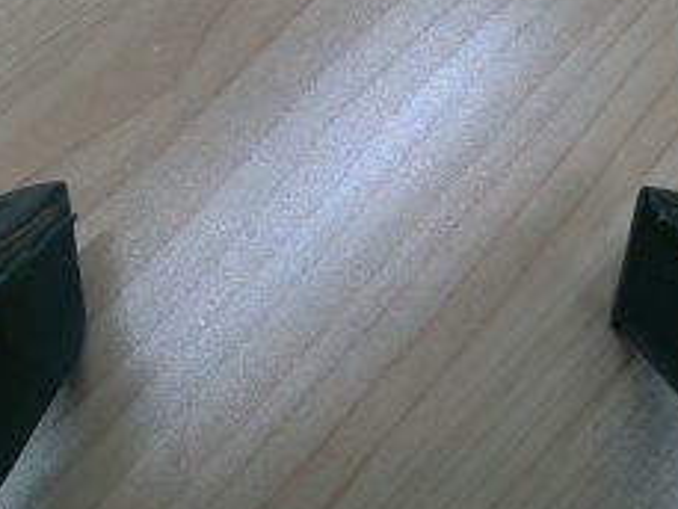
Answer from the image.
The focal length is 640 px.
How far is the spot at pixel (x=587, y=469) from where the picture was taken?
1: 141 mm
2: 97 mm
3: 67 mm
4: 206 mm
Answer: 2
Guess how far the spot at pixel (x=131, y=54) is from the lens.
1: 63 mm
2: 112 mm
Answer: 2
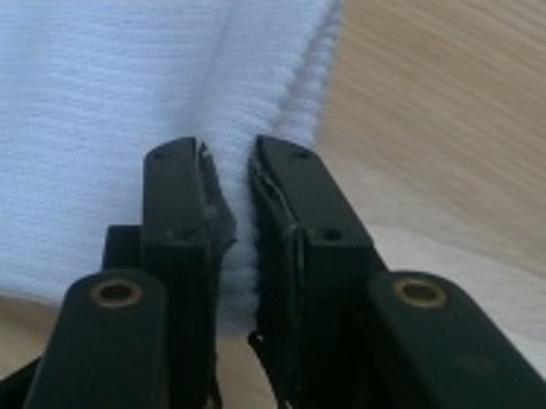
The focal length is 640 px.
How far is the spot at pixel (x=392, y=176) from where the picture was taken?
1: 329 mm
2: 153 mm
3: 705 mm
Answer: 2
Guess how far the spot at pixel (x=36, y=211) is from the lens.
1: 123 mm
2: 69 mm
3: 397 mm
4: 221 mm
Answer: 1
